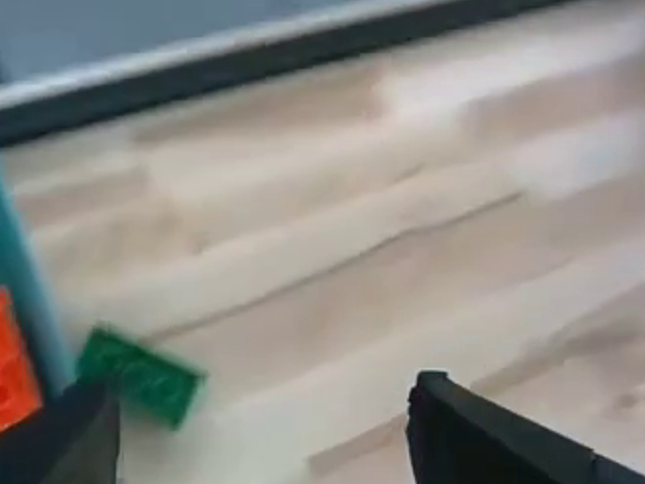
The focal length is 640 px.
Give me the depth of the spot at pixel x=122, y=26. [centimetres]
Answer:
approx. 139.6 cm
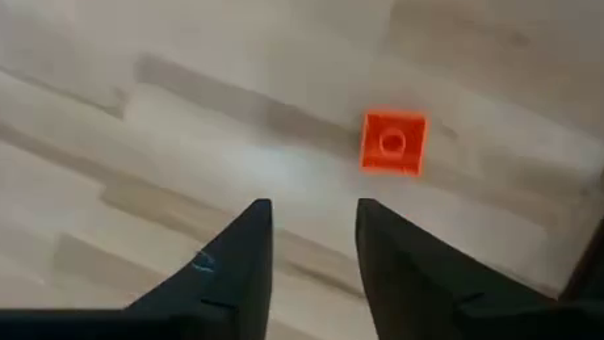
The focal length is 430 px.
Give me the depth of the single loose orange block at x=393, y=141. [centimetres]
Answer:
approx. 22.2 cm
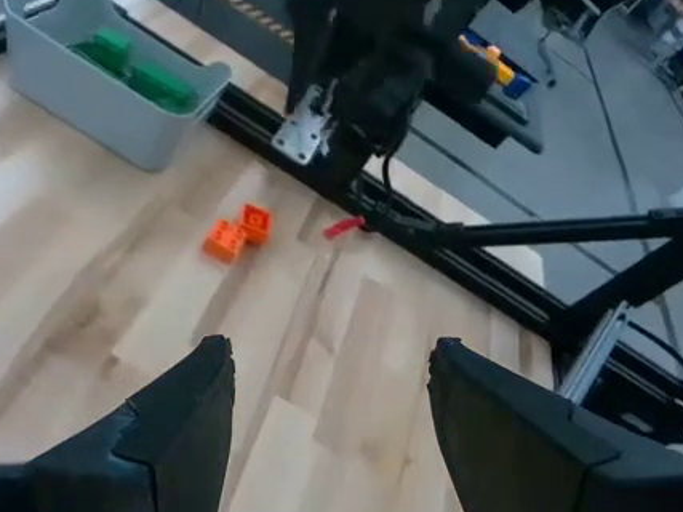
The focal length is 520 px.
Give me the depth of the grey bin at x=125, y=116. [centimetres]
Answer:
approx. 46.5 cm
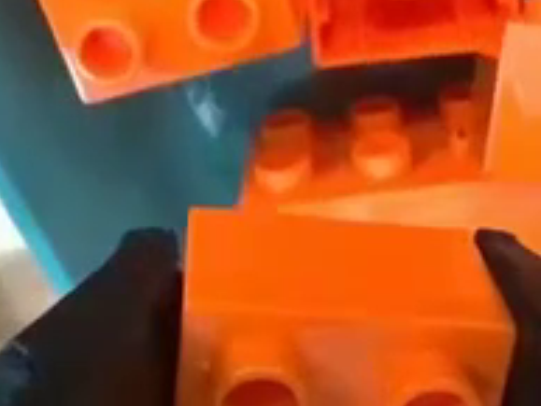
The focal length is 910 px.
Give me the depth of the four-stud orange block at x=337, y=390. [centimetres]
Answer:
approx. 8.7 cm
